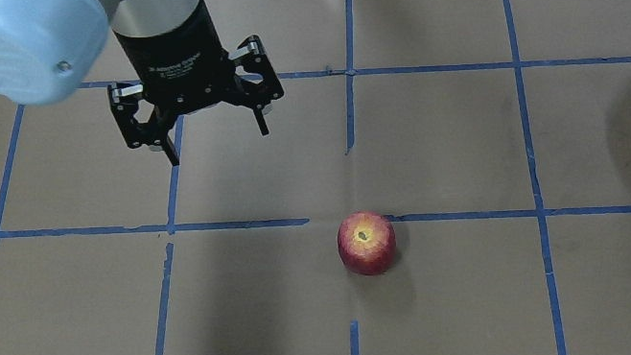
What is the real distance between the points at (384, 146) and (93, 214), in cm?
40.7
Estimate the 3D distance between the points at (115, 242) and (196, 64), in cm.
42.8
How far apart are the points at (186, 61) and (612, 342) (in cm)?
58.6
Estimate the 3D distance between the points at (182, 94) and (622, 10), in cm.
72.9
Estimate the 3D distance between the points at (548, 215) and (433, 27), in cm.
34.1
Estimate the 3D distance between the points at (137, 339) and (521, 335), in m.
0.471
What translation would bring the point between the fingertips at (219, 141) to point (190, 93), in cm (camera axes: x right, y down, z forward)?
-1.1, -3.2, -7.8
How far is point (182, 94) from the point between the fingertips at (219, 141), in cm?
9.3
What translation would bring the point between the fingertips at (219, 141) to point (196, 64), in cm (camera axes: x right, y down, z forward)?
0.5, -4.4, -13.0
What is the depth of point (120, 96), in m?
0.575
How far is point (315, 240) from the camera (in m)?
0.873
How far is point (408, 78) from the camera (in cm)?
97.6
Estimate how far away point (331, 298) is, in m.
0.839
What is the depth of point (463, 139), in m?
0.924
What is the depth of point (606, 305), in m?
0.821
